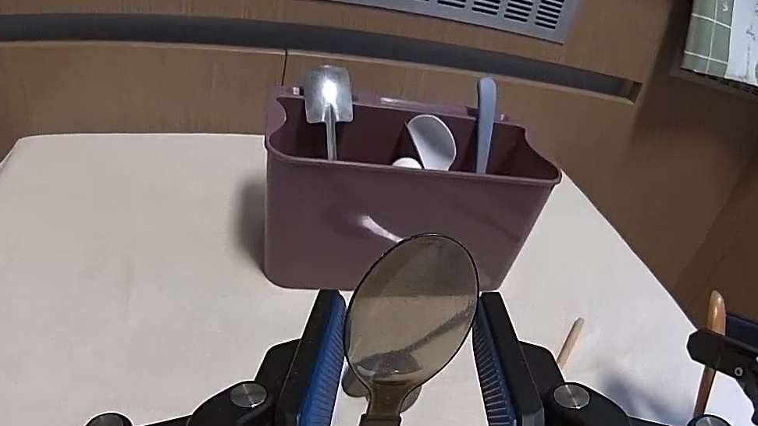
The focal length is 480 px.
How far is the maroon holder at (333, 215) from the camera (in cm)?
30.1
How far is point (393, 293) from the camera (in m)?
0.124
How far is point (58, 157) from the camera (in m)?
0.346
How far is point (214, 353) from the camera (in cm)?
25.1
